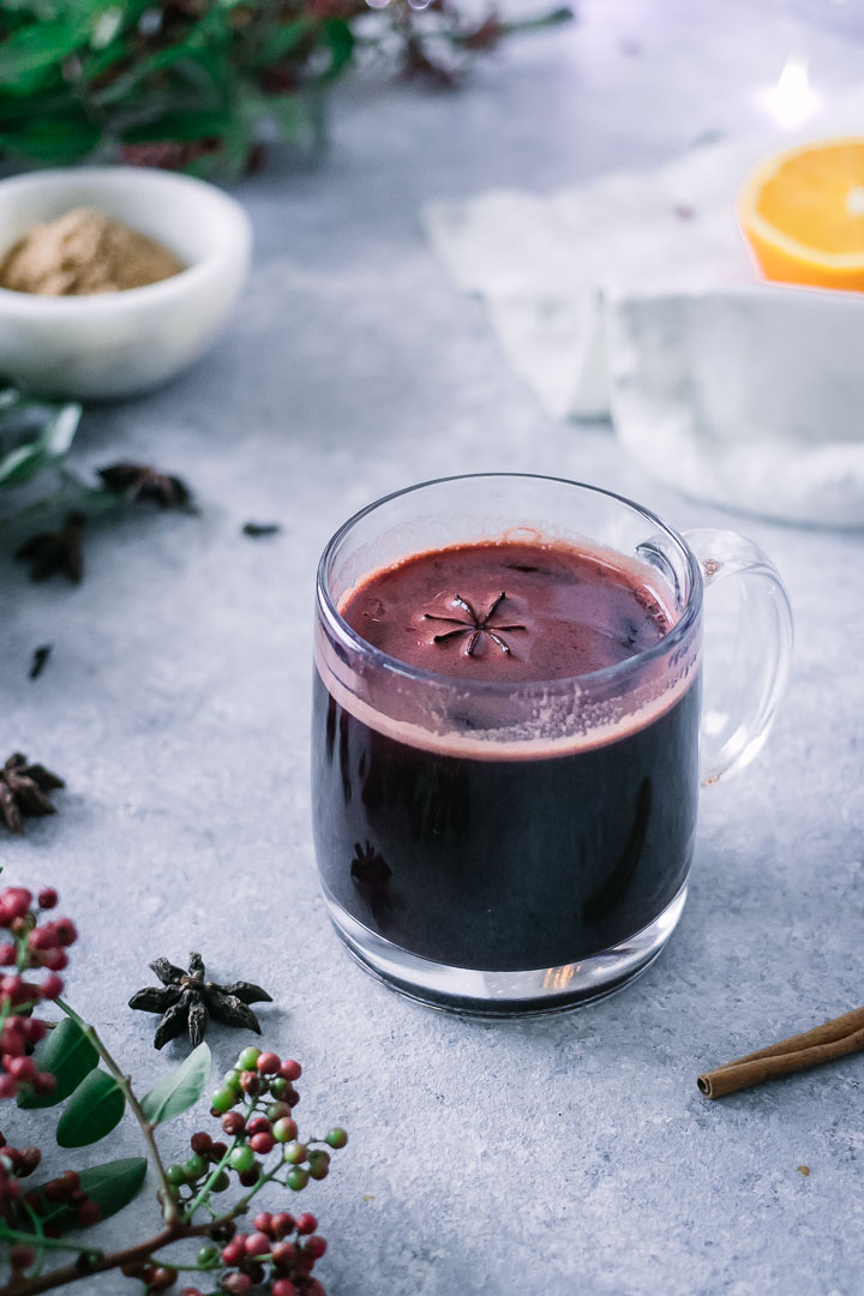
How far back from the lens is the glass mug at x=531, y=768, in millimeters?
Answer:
407 mm from the camera.
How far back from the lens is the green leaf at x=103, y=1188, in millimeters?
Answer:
398 mm from the camera.
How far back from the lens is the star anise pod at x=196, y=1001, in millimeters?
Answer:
442 mm from the camera.
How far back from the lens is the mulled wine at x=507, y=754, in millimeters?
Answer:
405 mm from the camera.
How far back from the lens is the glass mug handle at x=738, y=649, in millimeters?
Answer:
485 mm from the camera.
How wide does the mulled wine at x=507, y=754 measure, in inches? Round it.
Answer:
I'd put it at 3 in.
